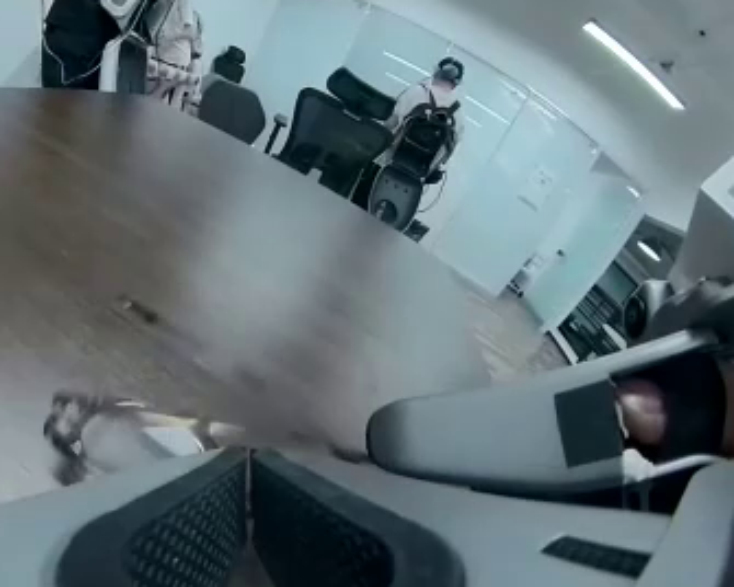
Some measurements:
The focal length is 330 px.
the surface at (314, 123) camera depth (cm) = 148.4
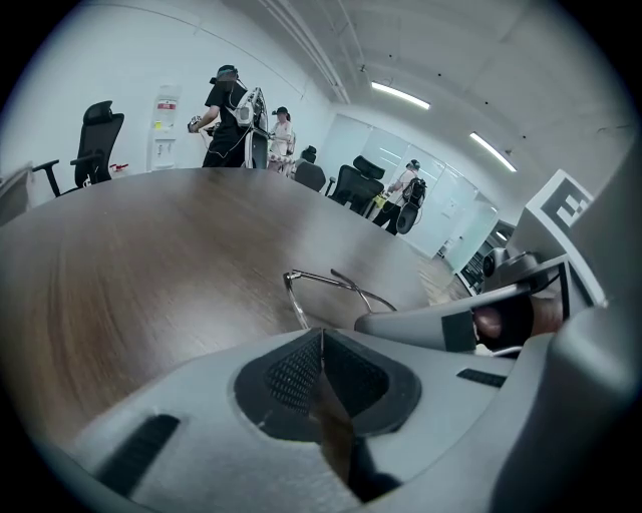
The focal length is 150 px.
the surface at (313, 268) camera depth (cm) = 23.2
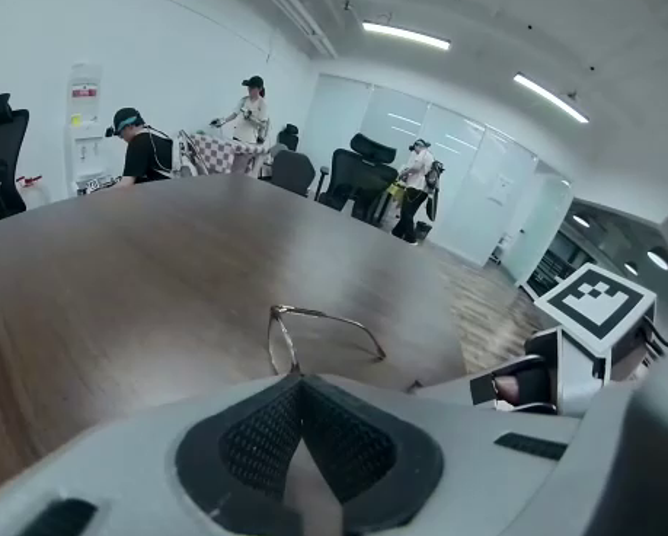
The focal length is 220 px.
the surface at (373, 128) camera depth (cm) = 349.7
